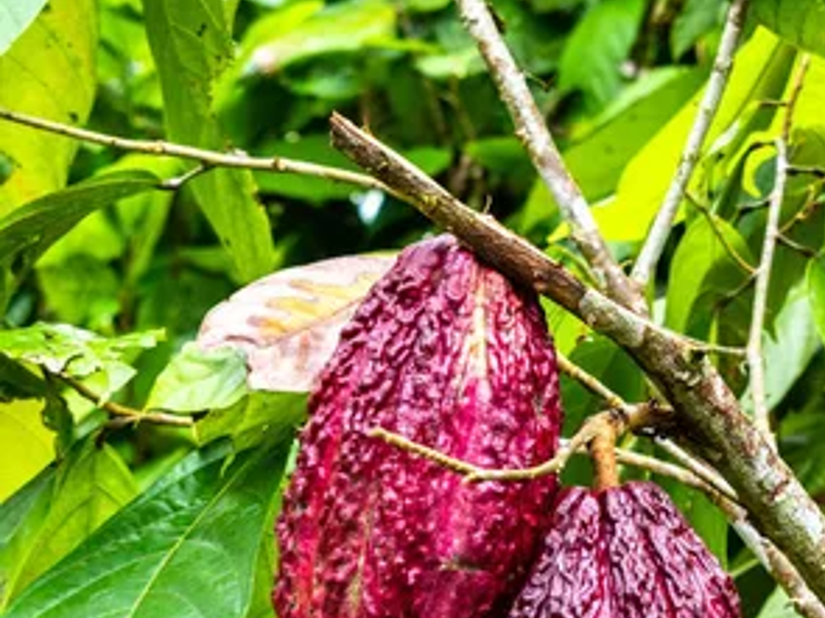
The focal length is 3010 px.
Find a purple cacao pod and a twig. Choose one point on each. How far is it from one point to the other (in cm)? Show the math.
Purple cacao pod: pixel (409, 535), depth ≈ 88.5 cm
Twig: pixel (770, 255), depth ≈ 103.3 cm
Difference across the image ≈ 15.4 cm
Depth difference = 103.3 − 88.5 = 14.8 cm
Straight-line distance = √(difference across the image² + depth difference²) = √(15.4² + 14.8²) = 21.4 cm
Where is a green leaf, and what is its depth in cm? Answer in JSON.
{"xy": [191, 40], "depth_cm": 112.7}
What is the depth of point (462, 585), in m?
0.89
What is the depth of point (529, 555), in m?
0.90
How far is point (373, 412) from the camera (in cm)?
89.8
